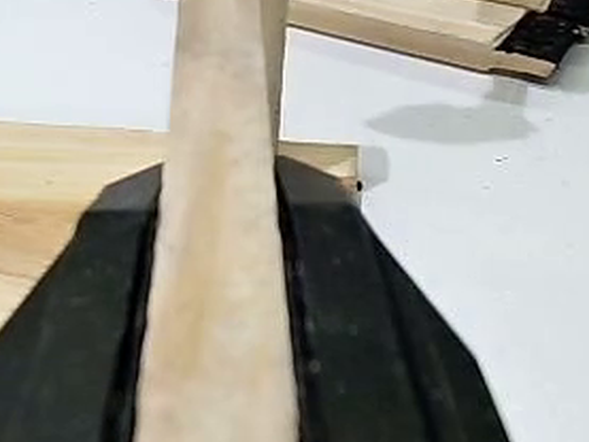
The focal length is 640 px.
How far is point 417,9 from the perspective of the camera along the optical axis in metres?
0.346

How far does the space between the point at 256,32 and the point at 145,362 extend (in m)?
0.049

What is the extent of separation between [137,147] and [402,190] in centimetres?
12.5

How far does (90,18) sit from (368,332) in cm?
39.7

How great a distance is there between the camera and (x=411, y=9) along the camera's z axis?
1.136ft

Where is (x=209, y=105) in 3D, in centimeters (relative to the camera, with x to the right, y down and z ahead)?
(-1.1, -1.4, 7.8)

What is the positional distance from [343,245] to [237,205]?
0.041ft

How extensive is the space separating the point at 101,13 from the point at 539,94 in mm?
272

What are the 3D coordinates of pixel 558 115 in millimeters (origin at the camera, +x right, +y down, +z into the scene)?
(128, -52, 317)

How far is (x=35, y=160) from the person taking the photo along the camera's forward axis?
0.967 feet

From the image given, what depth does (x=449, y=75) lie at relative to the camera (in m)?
0.340

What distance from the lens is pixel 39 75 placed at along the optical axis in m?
0.374

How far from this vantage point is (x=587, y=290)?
0.260 meters

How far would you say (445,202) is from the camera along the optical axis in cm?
29.1

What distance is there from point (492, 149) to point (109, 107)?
0.668 feet

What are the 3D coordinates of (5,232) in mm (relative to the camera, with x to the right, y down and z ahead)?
(-123, 5, 269)

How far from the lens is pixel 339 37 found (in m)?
0.365

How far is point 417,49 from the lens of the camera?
1.125 ft
